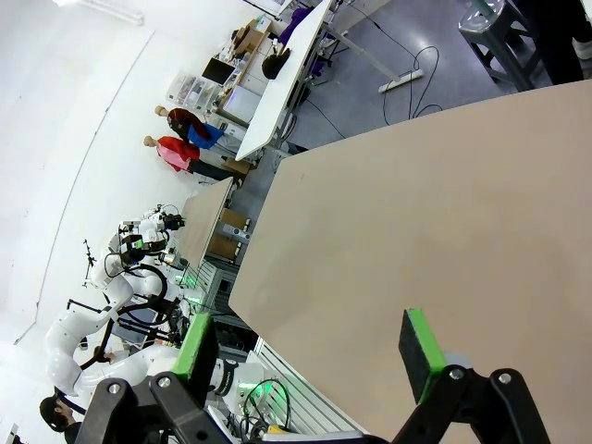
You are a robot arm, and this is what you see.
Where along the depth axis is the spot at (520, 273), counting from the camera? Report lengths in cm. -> 36.7 cm
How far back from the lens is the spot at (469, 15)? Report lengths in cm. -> 120.5 cm
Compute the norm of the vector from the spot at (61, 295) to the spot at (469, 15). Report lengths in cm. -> 609.6 cm
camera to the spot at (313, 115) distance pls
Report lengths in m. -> 3.646 m
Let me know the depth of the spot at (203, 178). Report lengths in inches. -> 209.9 in
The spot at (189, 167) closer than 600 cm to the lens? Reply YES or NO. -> YES
